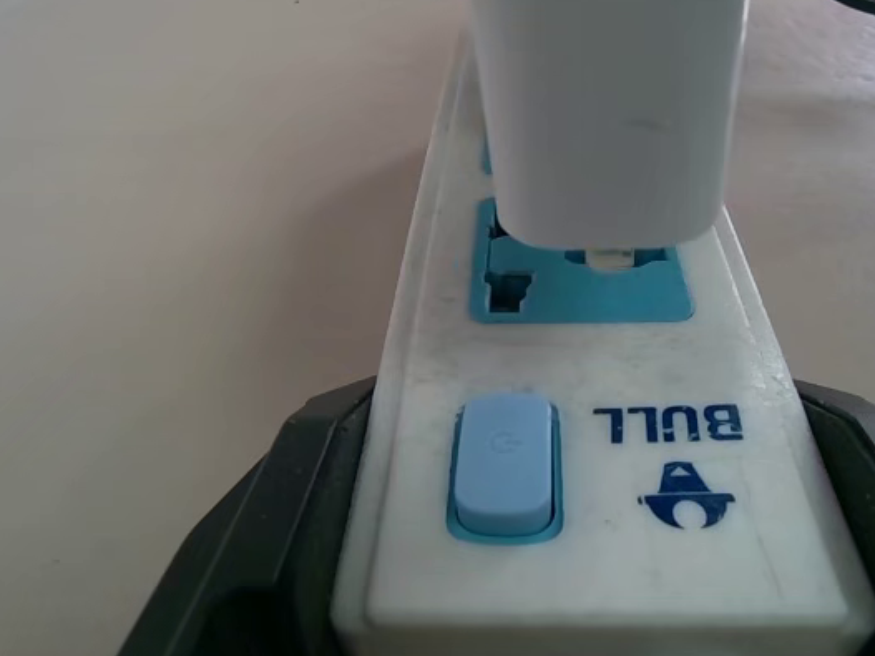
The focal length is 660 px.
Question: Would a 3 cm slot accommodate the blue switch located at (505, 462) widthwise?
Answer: Yep.

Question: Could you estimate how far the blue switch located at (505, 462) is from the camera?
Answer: ~7.5 cm.

